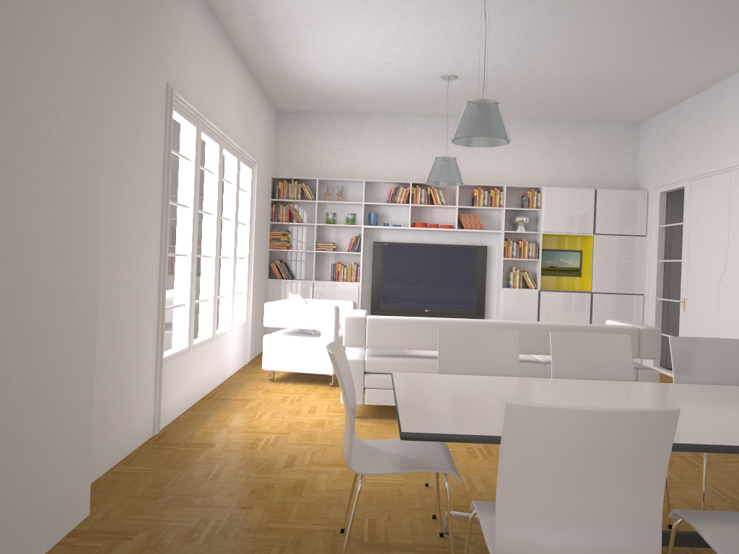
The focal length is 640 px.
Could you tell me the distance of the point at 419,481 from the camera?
3816 millimetres

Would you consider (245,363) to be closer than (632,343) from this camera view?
No

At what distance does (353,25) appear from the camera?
596 cm

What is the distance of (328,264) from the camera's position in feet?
30.8

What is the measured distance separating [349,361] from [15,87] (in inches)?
136

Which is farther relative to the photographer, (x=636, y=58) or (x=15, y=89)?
(x=636, y=58)

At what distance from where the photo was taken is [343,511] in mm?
3317

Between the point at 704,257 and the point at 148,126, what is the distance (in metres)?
6.31

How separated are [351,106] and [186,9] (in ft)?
13.9

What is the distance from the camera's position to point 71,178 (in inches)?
111

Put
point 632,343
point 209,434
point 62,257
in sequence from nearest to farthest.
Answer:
point 62,257 < point 209,434 < point 632,343

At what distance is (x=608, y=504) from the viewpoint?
5.87 feet

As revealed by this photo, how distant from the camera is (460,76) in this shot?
740 centimetres

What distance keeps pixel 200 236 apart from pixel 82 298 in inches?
111

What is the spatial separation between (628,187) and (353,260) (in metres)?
4.21

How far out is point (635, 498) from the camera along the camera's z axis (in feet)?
5.90

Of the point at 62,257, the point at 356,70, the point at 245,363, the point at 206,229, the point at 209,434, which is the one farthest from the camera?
the point at 245,363

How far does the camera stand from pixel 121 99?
3788 mm

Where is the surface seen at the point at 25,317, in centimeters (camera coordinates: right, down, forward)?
(-134, 21, 250)

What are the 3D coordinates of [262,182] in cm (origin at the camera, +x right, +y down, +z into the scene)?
(-142, -108, 848)

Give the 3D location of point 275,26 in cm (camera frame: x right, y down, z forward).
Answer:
(-89, -225, 606)

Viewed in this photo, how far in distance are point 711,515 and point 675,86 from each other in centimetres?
655

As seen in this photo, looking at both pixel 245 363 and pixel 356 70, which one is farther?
pixel 245 363
